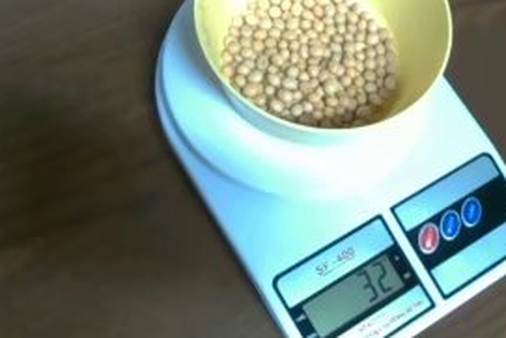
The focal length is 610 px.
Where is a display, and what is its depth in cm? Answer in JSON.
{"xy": [372, 282], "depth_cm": 30.8}
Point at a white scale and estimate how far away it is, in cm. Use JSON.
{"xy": [376, 232], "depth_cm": 31.3}
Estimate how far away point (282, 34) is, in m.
0.311
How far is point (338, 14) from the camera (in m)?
0.320
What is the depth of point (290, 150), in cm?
29.3
